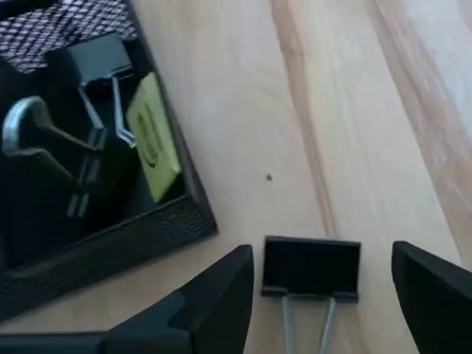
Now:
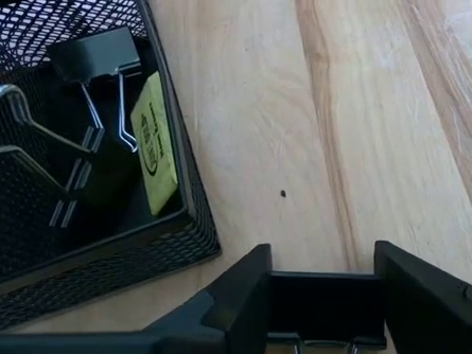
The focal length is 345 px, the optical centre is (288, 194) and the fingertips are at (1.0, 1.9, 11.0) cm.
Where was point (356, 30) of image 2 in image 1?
[327, 26]
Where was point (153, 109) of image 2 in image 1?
[149, 109]
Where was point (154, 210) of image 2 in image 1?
[156, 197]
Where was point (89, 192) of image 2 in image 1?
[98, 184]
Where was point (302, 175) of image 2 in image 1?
[285, 160]
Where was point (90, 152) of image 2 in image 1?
[97, 149]
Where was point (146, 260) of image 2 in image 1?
[155, 241]
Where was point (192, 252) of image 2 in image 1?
[193, 231]
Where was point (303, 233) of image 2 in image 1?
[288, 211]
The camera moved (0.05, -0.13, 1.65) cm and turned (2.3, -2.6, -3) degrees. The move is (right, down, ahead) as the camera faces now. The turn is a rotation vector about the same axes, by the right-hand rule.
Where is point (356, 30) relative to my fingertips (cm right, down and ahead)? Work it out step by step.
Same point in image 1: (327, 26)
Lens distortion: small
Corrected for the turn = (327, 26) rotated by (-2.3, 2.6, 3) degrees = (350, 44)
Parallax in y = 44 − 30 = 14 px
Pixels from centre = 44 − 194 = -150 px
Depth = (focal length × move down − pixels from centre × move ahead) ÷ parallax = (345 × (-0.13) − (-150) × 1.65) ÷ 14 = (-44.85 − (-247.5)) ÷ 14 = 202.65 ÷ 14 = 14.5 cm
Right of the camera = (x − centre x) × depth ÷ focal length = (356 − 288) × 14.5 ÷ 345 = 2.9 cm
Down from the camera = (y − centre y) × depth ÷ focal length = (30 − 194) × 14.5 ÷ 345 = -6.9 cm
From the fingertips = (right, down, depth) − fingertips = (2.9, -6.9, 14.5) − (1.0, 1.9, 11.0) = (1.9, -8.8, 3.5) cm
Between the fingers? no
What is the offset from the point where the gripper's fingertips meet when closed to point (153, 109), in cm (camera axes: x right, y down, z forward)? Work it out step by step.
Same point in image 1: (149, 109)
Lens distortion: small
Corrected for the turn = (149, 109) rotated by (-2.3, 2.6, 3) degrees = (172, 118)
Parallax in x = 172 − 153 = 19 px
Pixels from centre = 172 − 288 = -116 px
Depth = (focal length × move right − pixels from centre × move ahead) ÷ parallax = (345 × 0.05 − (-116) × 1.65) ÷ 19 = (17.25 − (-191.4)) ÷ 19 = 208.65 ÷ 19 = 11.0 cm
Right of the camera = (x − centre x) × depth ÷ focal length = (153 − 288) × 11.0 ÷ 345 = -4.3 cm
Down from the camera = (y − centre y) × depth ÷ focal length = (109 − 194) × 11.0 ÷ 345 = -2.7 cm
From the fingertips = (right, down, depth) − fingertips = (-4.3, -2.7, 11.0) − (1.0, 1.9, 11.0) = (-5.3, -4.6, 0.0) cm
Between the fingers? no
